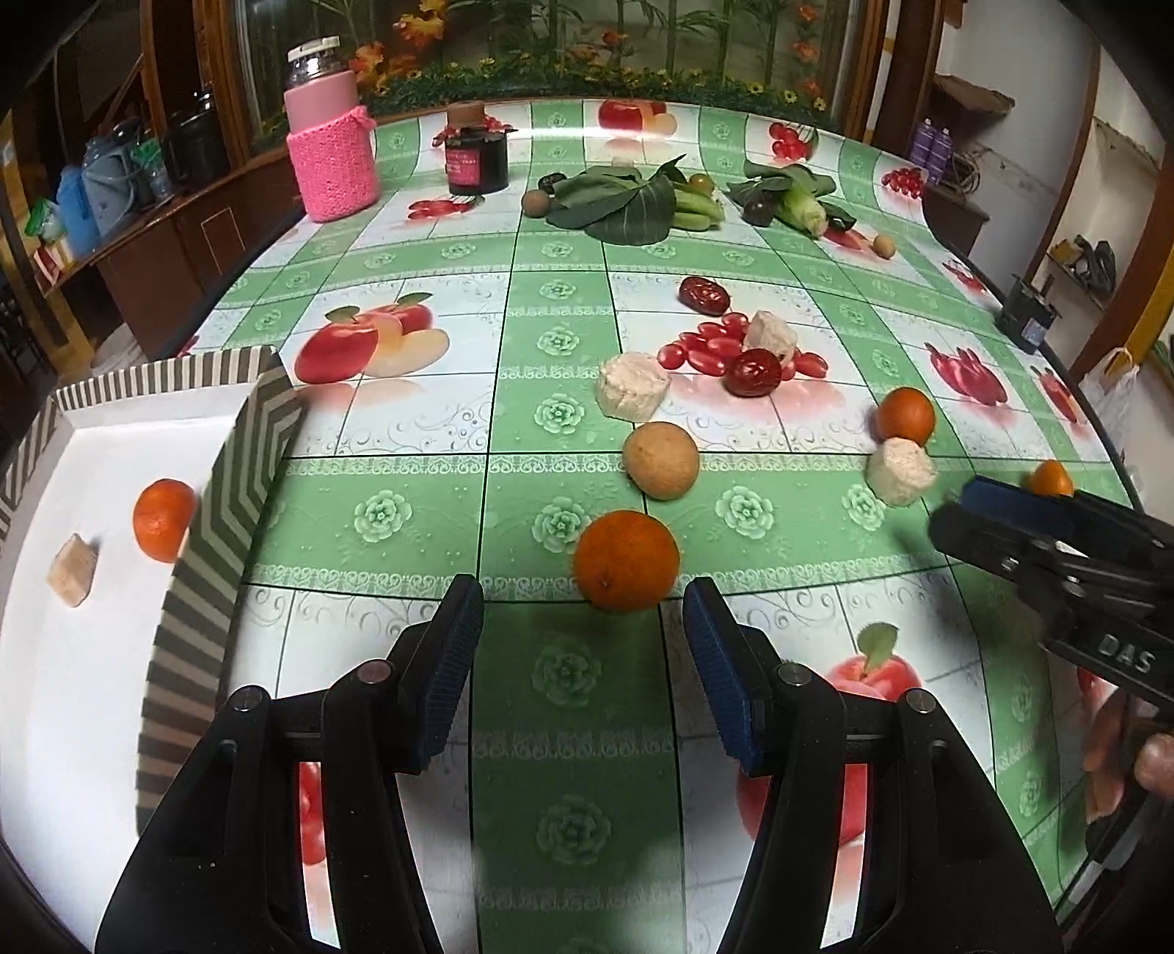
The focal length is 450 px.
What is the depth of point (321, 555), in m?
0.14
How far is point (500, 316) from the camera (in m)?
0.23
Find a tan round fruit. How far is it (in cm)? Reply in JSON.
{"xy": [661, 461], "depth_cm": 14.9}
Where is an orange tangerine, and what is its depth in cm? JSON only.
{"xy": [626, 560], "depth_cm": 12.3}
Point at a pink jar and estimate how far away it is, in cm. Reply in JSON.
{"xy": [332, 158], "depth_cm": 27.6}
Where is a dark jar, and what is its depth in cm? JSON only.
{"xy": [478, 155], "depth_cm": 31.1}
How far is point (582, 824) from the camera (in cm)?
9.8
